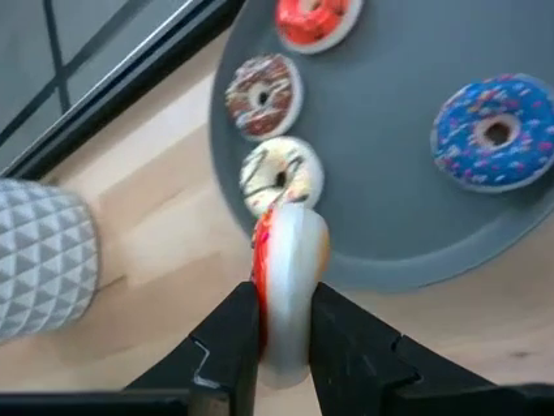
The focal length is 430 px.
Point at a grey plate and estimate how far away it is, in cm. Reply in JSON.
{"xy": [417, 228], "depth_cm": 20.4}
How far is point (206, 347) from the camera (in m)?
0.070
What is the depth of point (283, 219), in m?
0.104
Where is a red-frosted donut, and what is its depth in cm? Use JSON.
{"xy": [317, 21], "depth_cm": 22.5}
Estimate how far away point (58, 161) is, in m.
0.396
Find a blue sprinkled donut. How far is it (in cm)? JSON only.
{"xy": [499, 132], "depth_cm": 18.0}
